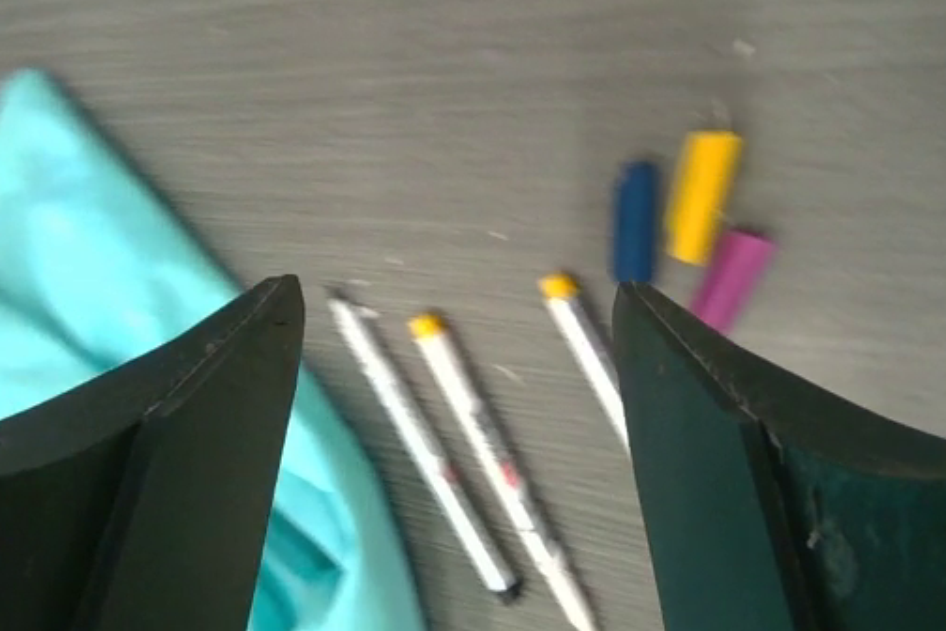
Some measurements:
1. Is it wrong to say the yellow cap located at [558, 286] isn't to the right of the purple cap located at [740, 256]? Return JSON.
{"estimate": "no"}
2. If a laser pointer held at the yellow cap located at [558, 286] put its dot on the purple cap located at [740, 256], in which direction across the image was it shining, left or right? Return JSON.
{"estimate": "right"}
